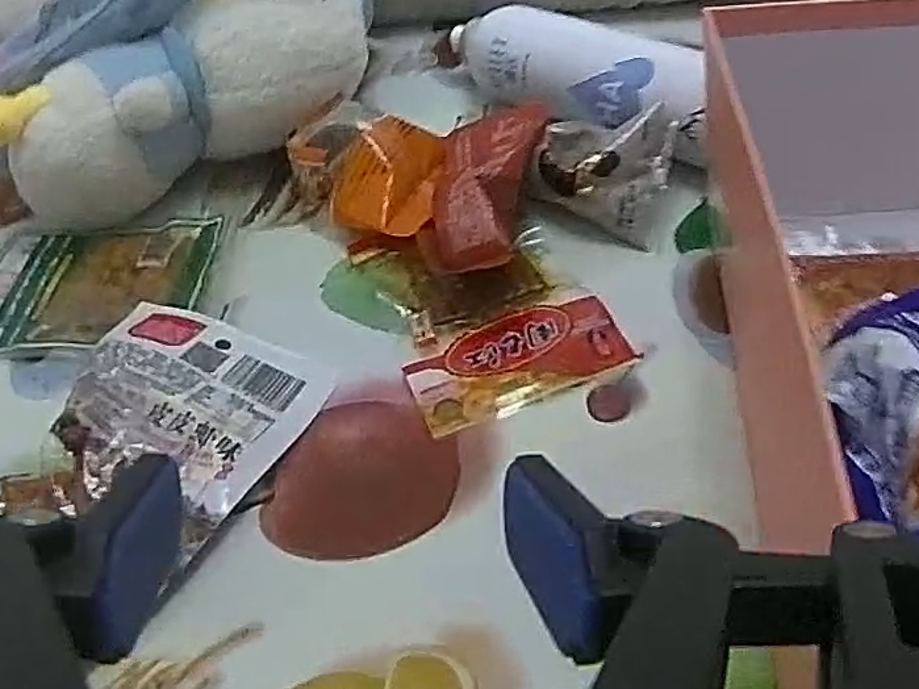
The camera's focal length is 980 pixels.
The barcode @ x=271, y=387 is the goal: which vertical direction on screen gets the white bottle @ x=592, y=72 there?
Down
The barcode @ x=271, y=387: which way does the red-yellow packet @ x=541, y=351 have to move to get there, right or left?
Left
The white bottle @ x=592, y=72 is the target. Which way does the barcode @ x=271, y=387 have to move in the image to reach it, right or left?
Right
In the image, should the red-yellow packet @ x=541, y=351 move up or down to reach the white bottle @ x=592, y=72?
Up
